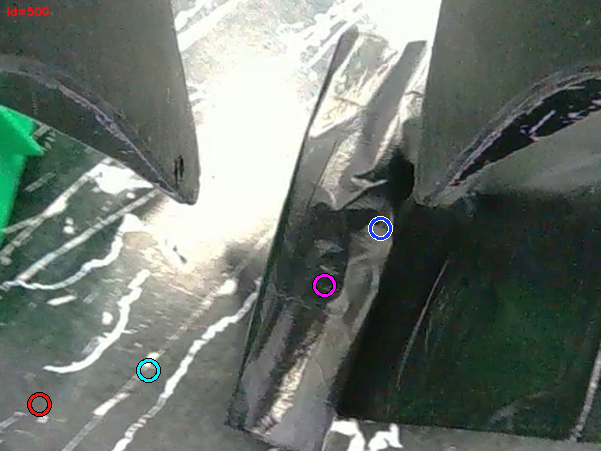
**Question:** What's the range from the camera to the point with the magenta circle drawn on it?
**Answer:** 14.6cm

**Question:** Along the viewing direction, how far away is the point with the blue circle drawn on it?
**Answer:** 15.5cm

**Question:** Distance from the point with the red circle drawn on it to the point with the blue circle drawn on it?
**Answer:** 11.0cm

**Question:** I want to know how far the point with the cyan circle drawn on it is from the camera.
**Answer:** 15.5cm

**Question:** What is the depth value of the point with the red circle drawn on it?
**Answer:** 15.3cm

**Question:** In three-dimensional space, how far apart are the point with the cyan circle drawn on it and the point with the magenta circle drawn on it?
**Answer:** 5.7cm

